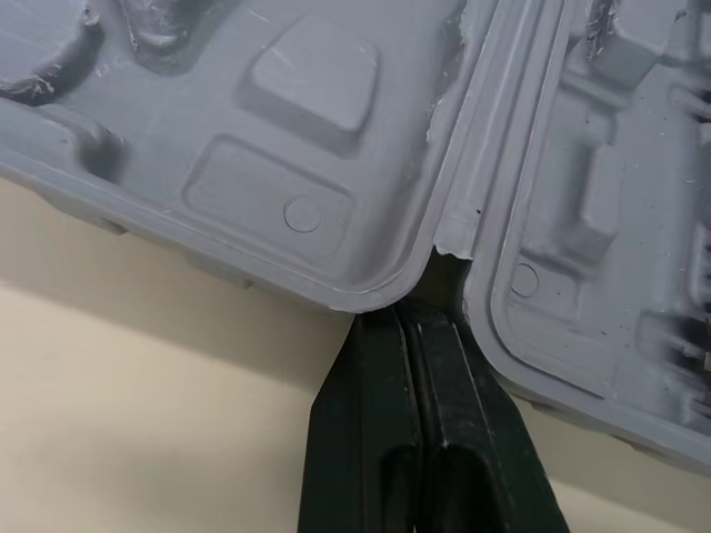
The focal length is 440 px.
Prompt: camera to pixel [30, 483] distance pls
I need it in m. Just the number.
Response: 0.077

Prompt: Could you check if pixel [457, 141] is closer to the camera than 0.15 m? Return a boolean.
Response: True

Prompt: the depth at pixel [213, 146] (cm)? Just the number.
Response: 9.0

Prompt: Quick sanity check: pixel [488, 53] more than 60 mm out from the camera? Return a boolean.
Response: True

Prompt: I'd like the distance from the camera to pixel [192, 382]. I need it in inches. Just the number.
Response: 3.4

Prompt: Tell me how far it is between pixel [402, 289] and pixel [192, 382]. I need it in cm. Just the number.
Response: 4.7

